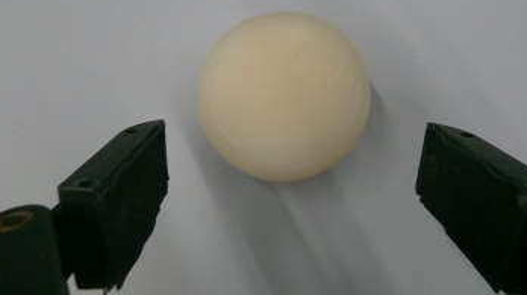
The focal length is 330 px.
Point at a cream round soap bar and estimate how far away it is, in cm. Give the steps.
Pixel: (283, 91)
Opposite edges: (199, 96), (370, 96)
Span in pixels = 370 - 199 = 171 px
True span: about 6.5 cm
Depth = focal length * true span / span in pixels = 330 * 6.5 / 171 = 12.5 cm
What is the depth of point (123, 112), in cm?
15.8
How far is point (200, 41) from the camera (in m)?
0.164
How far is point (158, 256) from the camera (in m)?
0.142
